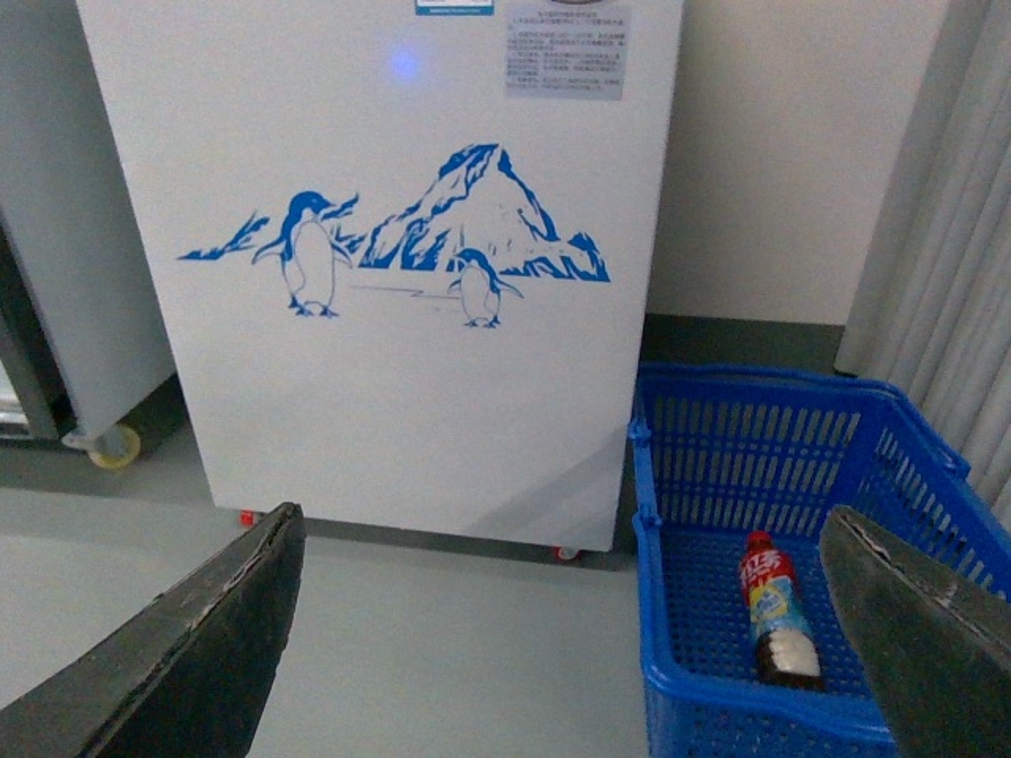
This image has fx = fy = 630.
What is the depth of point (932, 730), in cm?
7.8
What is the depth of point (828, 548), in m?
0.099
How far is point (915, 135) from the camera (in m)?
0.914
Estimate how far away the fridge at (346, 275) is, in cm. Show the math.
Physical size ~ 52.2 cm
Edges: (152, 275), (646, 275)
Size in the image = 646 - 152 = 494 px
Depth = focal length * physical size / size in the image = 630 * 52.2 / 494 = 66.6 cm
